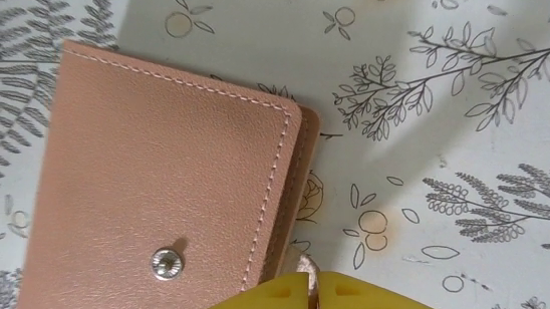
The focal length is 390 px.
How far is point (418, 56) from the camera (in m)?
0.118
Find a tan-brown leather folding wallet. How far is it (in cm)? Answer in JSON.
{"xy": [166, 205], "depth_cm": 10.5}
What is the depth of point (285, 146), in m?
0.102
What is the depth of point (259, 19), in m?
0.121
